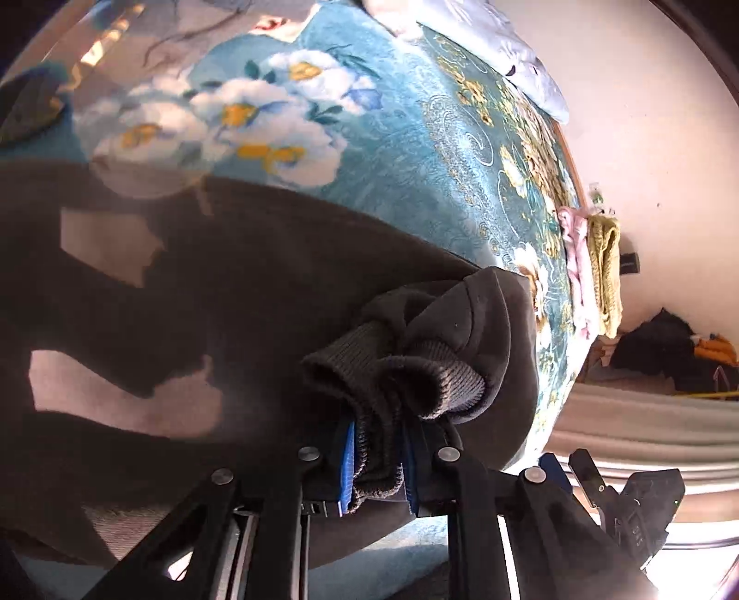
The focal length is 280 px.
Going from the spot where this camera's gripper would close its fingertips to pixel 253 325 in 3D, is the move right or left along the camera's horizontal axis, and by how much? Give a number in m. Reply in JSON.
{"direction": "left", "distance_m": 0.065}

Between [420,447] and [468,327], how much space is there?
0.065 metres

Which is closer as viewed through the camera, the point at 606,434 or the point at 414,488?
the point at 414,488

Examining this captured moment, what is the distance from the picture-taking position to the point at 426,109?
25.0cm

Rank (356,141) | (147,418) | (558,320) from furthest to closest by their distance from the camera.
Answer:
(558,320)
(356,141)
(147,418)

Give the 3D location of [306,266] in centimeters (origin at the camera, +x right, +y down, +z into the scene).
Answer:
(-3.9, -3.3, 15.8)

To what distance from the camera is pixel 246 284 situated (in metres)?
0.143

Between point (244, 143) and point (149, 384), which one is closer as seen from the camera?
point (149, 384)

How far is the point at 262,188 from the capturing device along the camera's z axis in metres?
0.145

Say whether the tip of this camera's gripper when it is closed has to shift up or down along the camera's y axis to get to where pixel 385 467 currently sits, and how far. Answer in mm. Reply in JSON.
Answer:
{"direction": "down", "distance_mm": 23}

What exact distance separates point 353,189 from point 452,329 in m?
0.135

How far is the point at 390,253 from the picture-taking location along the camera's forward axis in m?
0.183

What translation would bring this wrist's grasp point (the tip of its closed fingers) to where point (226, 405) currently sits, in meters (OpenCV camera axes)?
(-0.081, 0.010, 0.005)

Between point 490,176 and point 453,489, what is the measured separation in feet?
1.250

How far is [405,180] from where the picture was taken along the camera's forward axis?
227 mm

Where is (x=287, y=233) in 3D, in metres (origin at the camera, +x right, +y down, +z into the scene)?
(-0.051, -0.053, 0.153)

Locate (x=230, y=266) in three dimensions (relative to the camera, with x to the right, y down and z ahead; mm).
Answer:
(-79, -31, 139)

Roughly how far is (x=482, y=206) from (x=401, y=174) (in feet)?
0.435

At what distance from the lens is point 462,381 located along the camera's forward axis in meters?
0.108

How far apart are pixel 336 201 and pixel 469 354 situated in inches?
5.44

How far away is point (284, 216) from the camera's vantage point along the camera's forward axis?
0.152 meters

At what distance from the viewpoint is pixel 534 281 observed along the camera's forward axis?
389mm

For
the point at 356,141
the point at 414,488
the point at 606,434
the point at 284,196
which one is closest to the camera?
the point at 414,488

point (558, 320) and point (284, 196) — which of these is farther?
point (558, 320)

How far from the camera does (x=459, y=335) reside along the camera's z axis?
0.410ft

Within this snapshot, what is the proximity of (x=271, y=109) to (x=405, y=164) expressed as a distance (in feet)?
0.422

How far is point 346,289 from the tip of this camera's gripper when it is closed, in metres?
0.070
